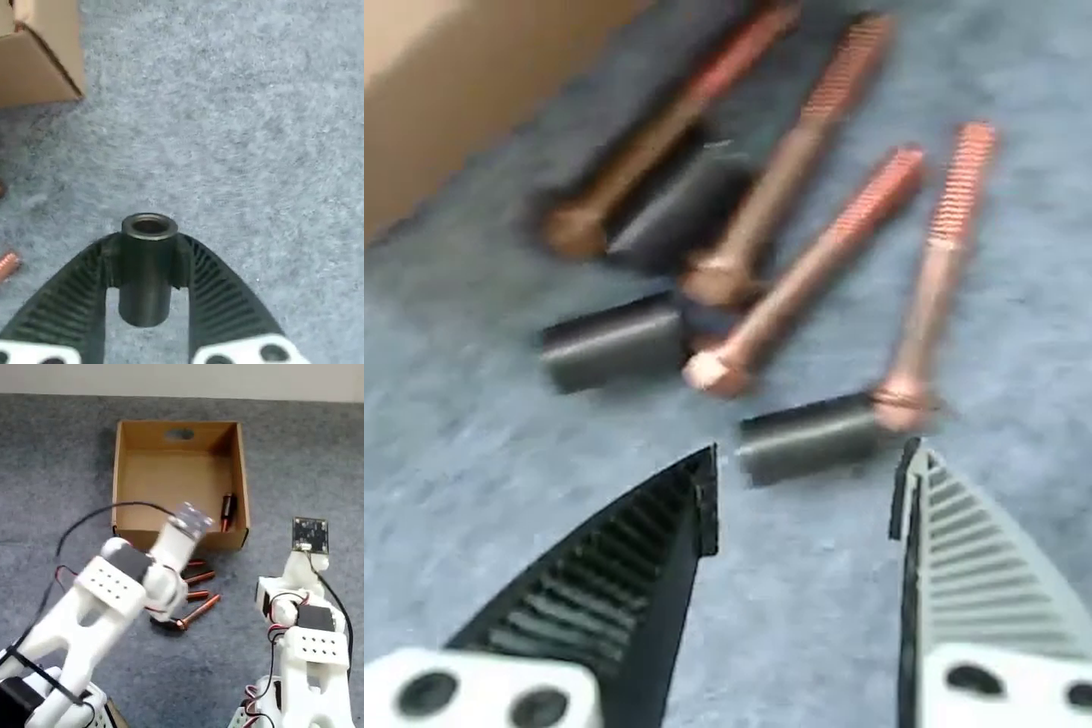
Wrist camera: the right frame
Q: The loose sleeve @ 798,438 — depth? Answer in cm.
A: Approximately 17.2 centimetres
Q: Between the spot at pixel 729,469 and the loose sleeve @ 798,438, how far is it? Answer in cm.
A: Approximately 2.8 centimetres
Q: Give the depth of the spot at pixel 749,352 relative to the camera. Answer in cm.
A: Approximately 17.0 centimetres
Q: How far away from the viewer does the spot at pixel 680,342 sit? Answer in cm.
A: Approximately 16.8 centimetres
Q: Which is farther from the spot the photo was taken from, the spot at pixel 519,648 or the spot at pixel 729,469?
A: The spot at pixel 729,469
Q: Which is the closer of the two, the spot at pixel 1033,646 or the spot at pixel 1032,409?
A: The spot at pixel 1033,646
